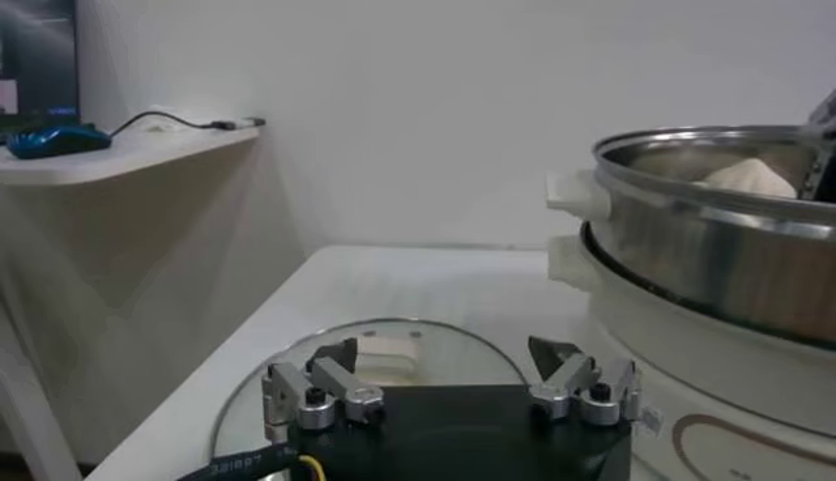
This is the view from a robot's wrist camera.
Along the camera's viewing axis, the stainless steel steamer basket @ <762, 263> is 0.217 m out.
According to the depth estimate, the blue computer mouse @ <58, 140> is 0.483 m from the camera.
